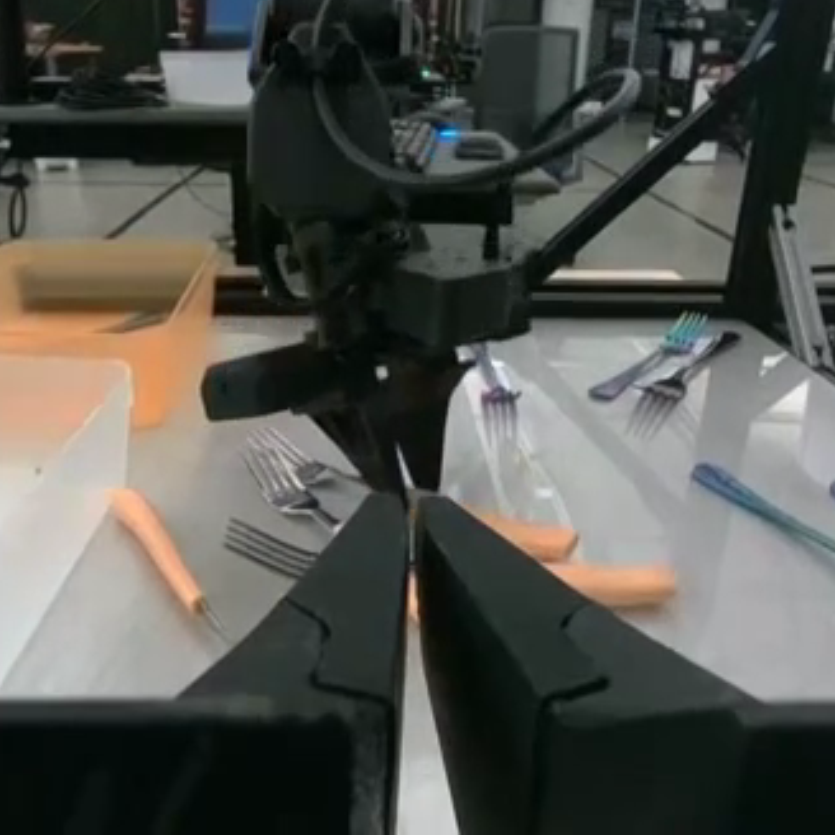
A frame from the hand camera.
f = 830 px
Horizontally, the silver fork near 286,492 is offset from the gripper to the left.
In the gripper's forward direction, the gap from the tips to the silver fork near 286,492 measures 32.8 centimeters.
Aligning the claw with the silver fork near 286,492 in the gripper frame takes 4.0 centimeters to the left and 16.5 centimeters down.
